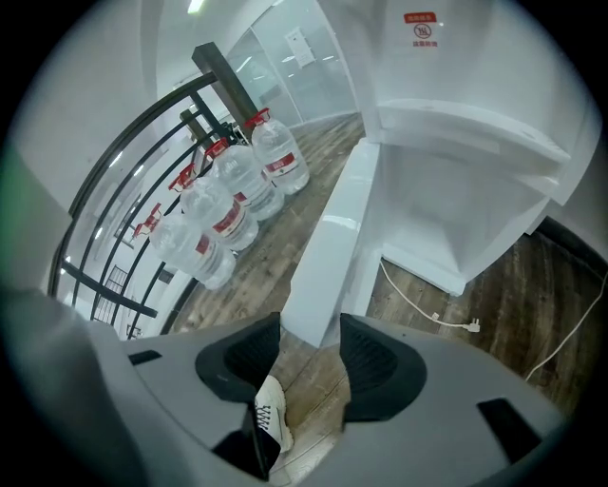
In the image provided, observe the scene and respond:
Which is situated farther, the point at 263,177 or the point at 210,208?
the point at 263,177

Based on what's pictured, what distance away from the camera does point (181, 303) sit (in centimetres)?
79.9

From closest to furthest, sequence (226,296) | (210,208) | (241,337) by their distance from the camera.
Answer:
1. (241,337)
2. (210,208)
3. (226,296)

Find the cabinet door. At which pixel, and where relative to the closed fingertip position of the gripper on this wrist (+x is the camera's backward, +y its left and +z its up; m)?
(329, 247), offset (-0.014, -0.028, 0.050)

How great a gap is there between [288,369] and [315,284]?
0.490 metres

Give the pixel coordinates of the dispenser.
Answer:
(447, 172)

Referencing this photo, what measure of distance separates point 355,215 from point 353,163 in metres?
0.081

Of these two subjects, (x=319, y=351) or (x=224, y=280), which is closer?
(x=319, y=351)

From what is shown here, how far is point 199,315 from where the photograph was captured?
0.702 metres

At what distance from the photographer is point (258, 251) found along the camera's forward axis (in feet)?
2.529

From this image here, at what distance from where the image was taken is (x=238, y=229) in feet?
2.483

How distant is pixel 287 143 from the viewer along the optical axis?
28.63 inches

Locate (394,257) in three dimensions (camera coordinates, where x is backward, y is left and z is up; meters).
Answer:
(-0.422, -0.294, -0.044)

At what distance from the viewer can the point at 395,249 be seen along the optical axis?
0.422m

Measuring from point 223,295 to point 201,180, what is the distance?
2.001ft

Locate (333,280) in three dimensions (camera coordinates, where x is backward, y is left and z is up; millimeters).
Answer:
(-109, -23, -28)

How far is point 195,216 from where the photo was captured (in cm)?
59.2

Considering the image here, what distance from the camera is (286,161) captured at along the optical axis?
786mm

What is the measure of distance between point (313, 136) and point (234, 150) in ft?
4.653
